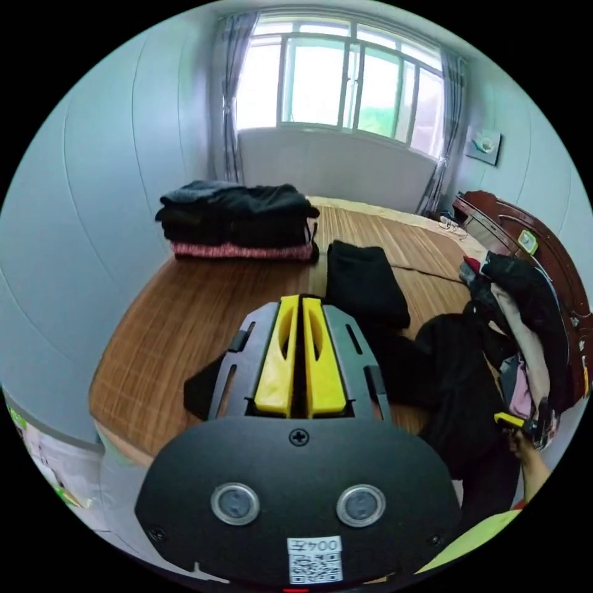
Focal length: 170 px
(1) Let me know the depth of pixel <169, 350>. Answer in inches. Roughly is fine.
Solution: 15in
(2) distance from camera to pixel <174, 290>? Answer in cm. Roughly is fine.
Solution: 50cm
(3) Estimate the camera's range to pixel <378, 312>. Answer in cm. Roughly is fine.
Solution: 43cm
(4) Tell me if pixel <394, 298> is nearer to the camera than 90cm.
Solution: yep
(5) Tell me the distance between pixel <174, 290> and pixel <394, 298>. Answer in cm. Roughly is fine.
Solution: 70cm
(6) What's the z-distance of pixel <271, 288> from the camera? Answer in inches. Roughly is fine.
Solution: 22in
